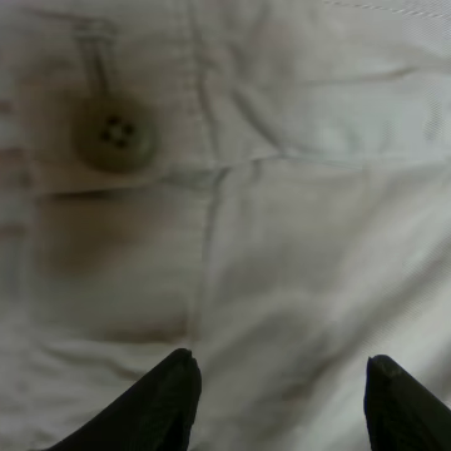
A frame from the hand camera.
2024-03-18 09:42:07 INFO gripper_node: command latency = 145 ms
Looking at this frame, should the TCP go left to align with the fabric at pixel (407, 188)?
No
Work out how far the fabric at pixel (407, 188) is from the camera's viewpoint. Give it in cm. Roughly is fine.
Around 14 centimetres
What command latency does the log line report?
The log line reports a command latency of 145 ms.
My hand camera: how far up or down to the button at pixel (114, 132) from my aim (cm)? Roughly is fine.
5 centimetres up
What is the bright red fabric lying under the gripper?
The fabric is pale grey or off-white, not red.
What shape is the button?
Round
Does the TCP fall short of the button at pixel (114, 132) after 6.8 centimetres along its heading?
No
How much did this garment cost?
Can't tell from the photo.
